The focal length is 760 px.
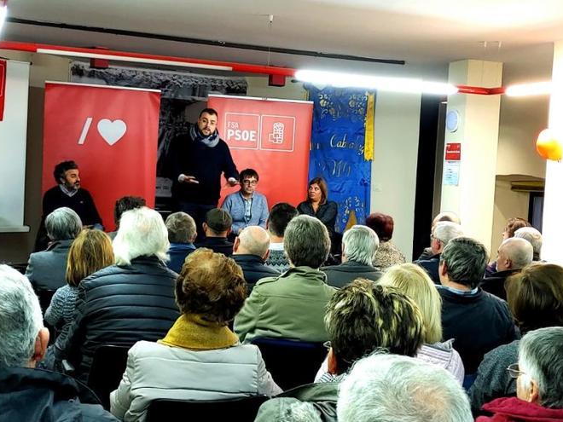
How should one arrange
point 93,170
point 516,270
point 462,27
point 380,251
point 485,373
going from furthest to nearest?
1. point 93,170
2. point 462,27
3. point 380,251
4. point 516,270
5. point 485,373

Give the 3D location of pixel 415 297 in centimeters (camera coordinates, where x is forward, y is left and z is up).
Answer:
(268, -48, -31)

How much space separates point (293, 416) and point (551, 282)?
182 centimetres

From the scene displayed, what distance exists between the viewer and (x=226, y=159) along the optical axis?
8.67m

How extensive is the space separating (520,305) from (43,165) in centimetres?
679

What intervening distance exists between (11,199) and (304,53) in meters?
3.71

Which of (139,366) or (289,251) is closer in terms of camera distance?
(139,366)

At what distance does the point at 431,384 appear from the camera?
46.8 inches

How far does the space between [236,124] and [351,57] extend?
1704 millimetres

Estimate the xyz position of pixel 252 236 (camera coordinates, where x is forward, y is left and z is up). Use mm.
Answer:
(4218, 163, -142)

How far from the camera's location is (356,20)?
6.95m

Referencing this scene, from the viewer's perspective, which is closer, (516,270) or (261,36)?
(516,270)

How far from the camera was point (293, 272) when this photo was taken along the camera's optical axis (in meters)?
3.46

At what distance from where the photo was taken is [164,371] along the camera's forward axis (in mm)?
2405

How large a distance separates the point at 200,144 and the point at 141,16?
1754 millimetres

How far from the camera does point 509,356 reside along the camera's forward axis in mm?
2543

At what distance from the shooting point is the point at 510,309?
118 inches

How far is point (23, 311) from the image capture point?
1800 millimetres

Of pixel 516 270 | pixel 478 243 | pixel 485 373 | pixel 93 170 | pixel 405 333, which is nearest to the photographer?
pixel 405 333

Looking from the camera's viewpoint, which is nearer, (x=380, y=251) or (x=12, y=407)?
(x=12, y=407)

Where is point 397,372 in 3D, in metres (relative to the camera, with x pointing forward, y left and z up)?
(1.22, -0.19, -0.26)

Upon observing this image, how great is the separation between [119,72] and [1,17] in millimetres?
3641

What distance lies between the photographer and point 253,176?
322 inches
